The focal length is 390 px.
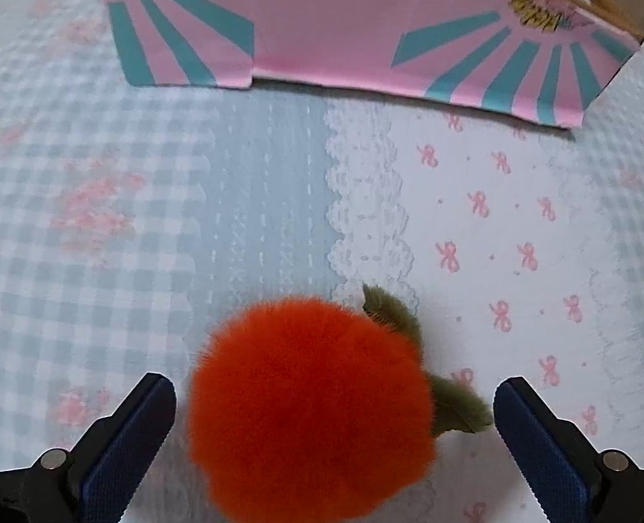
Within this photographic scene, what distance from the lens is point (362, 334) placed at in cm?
10.0

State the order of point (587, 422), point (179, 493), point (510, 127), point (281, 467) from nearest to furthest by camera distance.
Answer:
point (281, 467) → point (179, 493) → point (587, 422) → point (510, 127)

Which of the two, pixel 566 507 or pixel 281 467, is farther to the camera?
pixel 281 467

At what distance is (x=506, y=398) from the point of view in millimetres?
97

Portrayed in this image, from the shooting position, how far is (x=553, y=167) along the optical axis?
214 millimetres

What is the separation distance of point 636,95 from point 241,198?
0.426 metres

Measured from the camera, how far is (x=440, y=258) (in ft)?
0.581

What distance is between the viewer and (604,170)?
8.74 inches

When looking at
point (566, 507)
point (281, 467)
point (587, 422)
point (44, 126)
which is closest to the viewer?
point (566, 507)

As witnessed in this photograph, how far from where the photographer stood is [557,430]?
0.240ft

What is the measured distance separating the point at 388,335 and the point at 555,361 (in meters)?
0.114

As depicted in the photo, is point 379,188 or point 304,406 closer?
point 304,406

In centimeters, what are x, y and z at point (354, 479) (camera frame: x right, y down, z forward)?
(0.8, 5.6, 8.8)

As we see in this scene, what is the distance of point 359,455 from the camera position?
89 mm

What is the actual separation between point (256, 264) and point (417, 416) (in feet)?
0.319

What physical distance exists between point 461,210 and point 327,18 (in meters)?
0.121

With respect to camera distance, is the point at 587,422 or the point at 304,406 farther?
the point at 587,422

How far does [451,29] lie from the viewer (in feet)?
0.556

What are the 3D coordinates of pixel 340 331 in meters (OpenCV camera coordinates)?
(0.005, 0.018, 0.100)

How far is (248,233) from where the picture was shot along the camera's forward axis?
17.1 cm

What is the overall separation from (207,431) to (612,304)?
216mm

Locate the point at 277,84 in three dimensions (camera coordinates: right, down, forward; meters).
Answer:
(-0.027, -0.106, 0.214)

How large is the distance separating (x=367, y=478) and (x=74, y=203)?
0.179m
